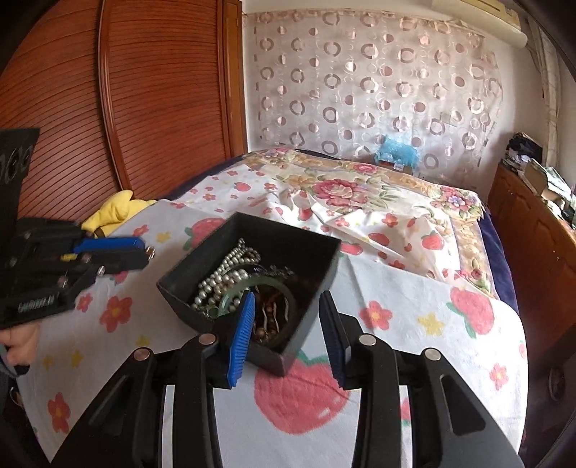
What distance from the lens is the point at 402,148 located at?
5.188 ft

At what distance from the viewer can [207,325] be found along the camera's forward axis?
157 millimetres

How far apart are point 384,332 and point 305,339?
0.078 metres

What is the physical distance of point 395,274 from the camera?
245 mm

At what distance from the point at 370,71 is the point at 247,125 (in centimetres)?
136.0

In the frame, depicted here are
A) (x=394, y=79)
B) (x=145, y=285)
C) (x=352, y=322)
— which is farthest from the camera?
(x=394, y=79)

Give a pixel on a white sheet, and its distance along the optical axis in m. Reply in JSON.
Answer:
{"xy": [403, 294], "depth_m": 0.222}

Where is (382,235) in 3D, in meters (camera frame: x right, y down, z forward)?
(0.341, -0.024, 0.739)

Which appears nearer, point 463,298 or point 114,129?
point 463,298

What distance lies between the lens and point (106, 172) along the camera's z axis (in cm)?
63.4

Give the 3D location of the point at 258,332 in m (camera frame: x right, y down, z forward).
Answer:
(-0.026, 0.081, 0.186)

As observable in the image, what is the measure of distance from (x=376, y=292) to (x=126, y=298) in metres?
0.302

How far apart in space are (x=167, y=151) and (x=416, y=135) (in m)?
1.839

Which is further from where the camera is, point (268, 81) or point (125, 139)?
point (268, 81)

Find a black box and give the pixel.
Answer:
[324,266]

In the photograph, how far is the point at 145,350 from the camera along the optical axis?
0.062m

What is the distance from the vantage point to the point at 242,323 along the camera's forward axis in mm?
88

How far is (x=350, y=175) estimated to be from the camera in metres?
1.138

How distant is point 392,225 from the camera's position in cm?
77.6
